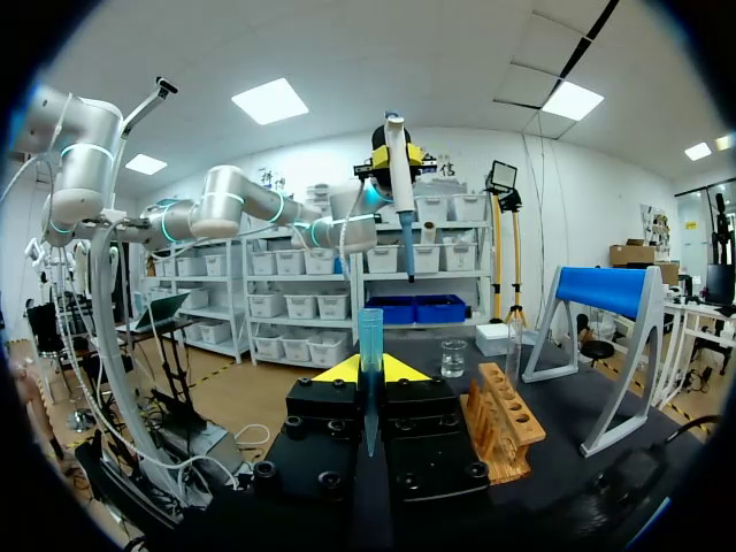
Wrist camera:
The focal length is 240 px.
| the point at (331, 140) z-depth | 2.62 m. |
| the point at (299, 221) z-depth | 0.80 m. |
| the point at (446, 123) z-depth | 2.33 m. |
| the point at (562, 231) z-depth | 2.22 m. |
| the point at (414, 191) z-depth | 2.48 m. |
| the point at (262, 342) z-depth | 2.19 m. |
